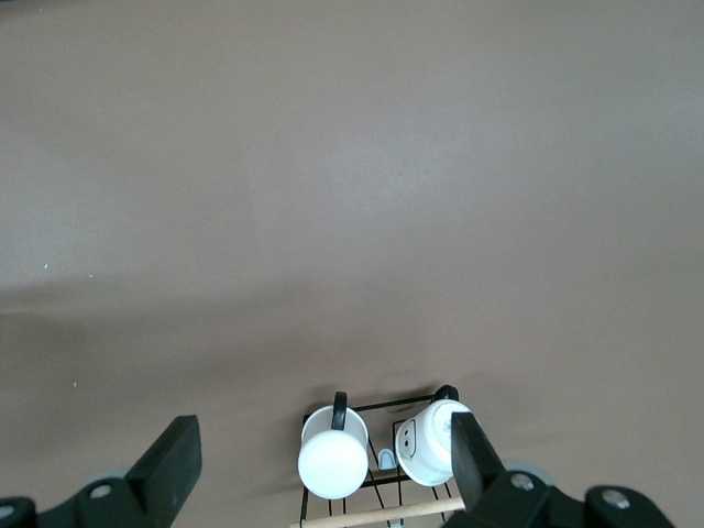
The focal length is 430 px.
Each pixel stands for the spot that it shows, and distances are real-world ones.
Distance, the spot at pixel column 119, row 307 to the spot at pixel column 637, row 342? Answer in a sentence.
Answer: Measured point to point, the spot at pixel column 119, row 307 and the spot at pixel column 637, row 342 are 30.7 in apart.
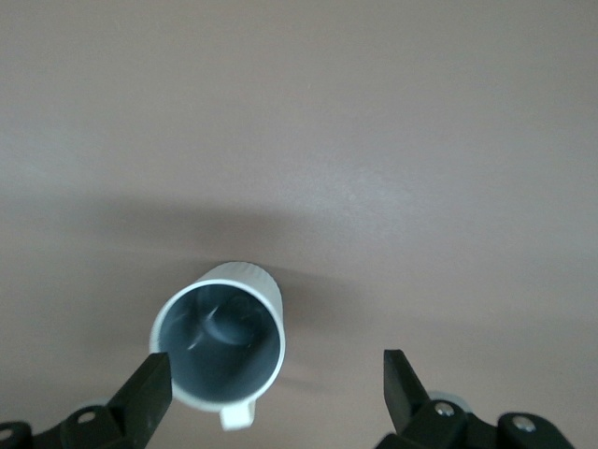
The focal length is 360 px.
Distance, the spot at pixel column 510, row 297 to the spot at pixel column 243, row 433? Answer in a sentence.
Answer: Measured point to point, the spot at pixel column 510, row 297 and the spot at pixel column 243, row 433 are 9.6 in apart.
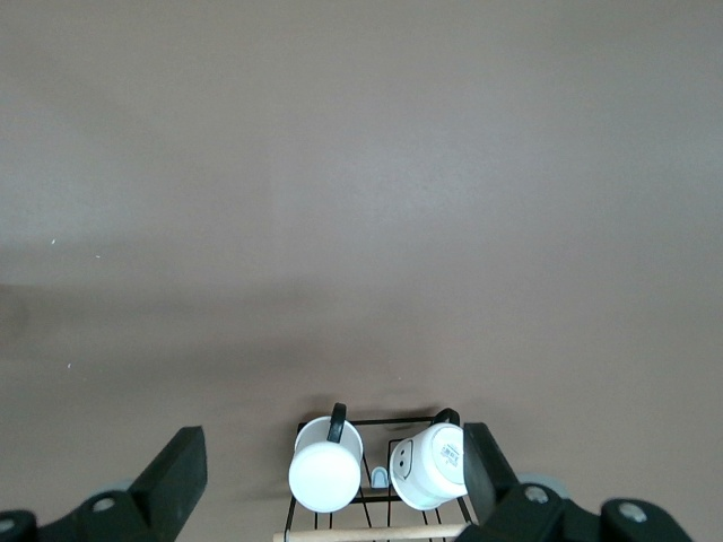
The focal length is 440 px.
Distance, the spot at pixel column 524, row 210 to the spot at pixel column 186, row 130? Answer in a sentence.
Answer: Measured point to point, the spot at pixel column 524, row 210 and the spot at pixel column 186, row 130 are 19.0 in apart.
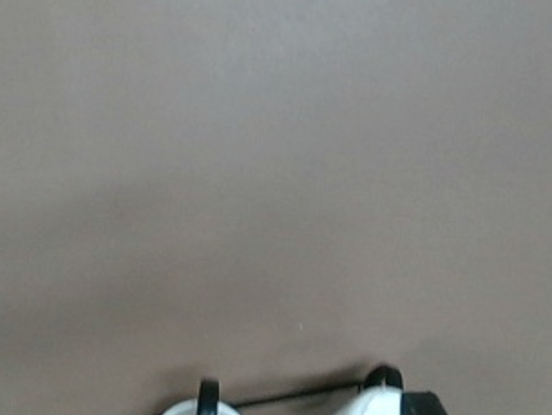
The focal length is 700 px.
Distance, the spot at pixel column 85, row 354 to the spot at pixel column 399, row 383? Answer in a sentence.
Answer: Measured point to point, the spot at pixel column 85, row 354 and the spot at pixel column 399, row 383 are 11.0 in apart.
